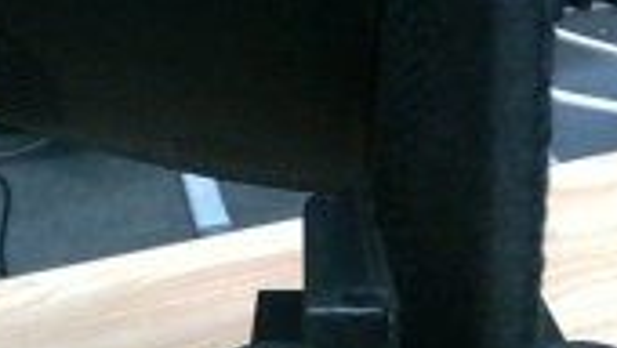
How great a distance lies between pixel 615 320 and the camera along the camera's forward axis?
0.45 metres

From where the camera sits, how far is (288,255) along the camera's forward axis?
0.52m

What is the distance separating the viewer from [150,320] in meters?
0.46

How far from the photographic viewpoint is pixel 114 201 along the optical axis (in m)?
1.58

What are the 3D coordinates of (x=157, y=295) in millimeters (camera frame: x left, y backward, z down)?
(93, -482, 76)

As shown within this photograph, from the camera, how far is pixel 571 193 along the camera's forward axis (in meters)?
0.57

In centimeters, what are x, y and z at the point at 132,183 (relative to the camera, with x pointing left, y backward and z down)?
(36.7, -164.2, 2.1)

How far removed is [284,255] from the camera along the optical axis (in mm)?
516

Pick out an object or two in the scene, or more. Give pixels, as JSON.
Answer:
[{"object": "cap", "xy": [462, 204]}]

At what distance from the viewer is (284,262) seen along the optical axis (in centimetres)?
50.8

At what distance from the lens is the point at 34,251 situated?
4.722 feet

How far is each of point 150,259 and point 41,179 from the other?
1230 mm
